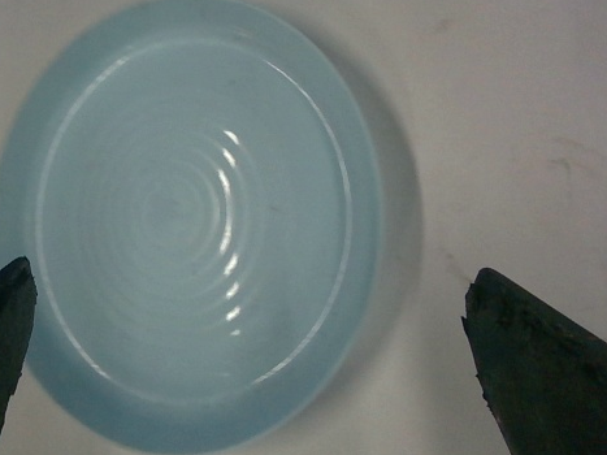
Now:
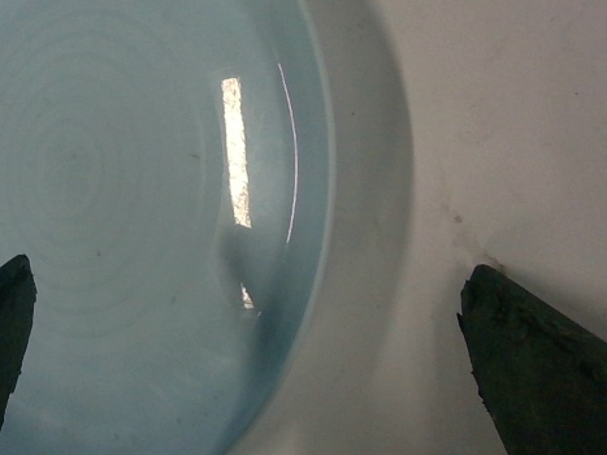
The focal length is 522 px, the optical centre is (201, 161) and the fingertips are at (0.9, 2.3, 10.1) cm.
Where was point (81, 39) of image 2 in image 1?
[182, 118]
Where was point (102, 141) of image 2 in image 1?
[197, 192]
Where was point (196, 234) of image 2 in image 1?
[273, 261]
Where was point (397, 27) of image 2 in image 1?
[413, 135]
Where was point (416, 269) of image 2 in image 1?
[424, 286]
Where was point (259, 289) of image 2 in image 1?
[320, 298]
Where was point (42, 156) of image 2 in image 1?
[145, 200]
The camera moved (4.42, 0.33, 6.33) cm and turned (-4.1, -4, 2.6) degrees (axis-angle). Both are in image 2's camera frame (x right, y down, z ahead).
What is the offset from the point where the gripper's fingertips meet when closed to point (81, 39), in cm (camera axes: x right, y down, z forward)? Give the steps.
In image 1: (182, 118)
Lens distortion: small
Corrected for the turn = (182, 118) rotated by (4.1, 4, -2.6) degrees = (216, 80)
Shift in x = 216 - 81 = 135 px
Pixels from centre = 216 - 201 = 15 px
Depth = (focal length × move right - pixels from centre × move ahead) / shift = (522 × 4.42 - 15 × 6.33) / 135 = (2307.24 - 94.95) / 135 = 2212.29 / 135 = 16.4 cm
Right of the camera = (x - centre x) × depth / focal length = (81 - 201) × 16.4 / 522 = -3.8 cm
Down from the camera = (y - centre y) × depth / focal length = (39 - 161) × 16.4 / 522 = -3.8 cm
From the fingertips = (right, down, depth) - fingertips = (-3.8, -3.8, 16.4) - (0.9, 2.3, 10.1) = (-4.7, -6.1, 6.3) cm
Would the fingertips close on that exact spot? no
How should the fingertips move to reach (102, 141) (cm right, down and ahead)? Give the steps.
In image 1: (197, 192)
Lens distortion: small
Corrected for the turn = (197, 192) rotated by (4.1, 4, -2.6) degrees = (234, 154)
Shift in x = 234 - 102 = 132 px
Pixels from centre = 234 - 201 = 33 px
Depth = (focal length × move right - pixels from centre × move ahead) / shift = (522 × 4.42 - 33 × 6.33) / 132 = (2307.24 - 208.89) / 132 = 2098.35 / 132 = 15.9 cm
Right of the camera = (x - centre x) × depth / focal length = (102 - 201) × 15.9 / 522 = -3.0 cm
Down from the camera = (y - centre y) × depth / focal length = (141 - 161) × 15.9 / 522 = -0.6 cm
From the fingertips = (right, down, depth) - fingertips = (-3.0, -0.6, 15.9) - (0.9, 2.3, 10.1) = (-3.9, -2.9, 5.8) cm
Would the fingertips close on that exact spot? no
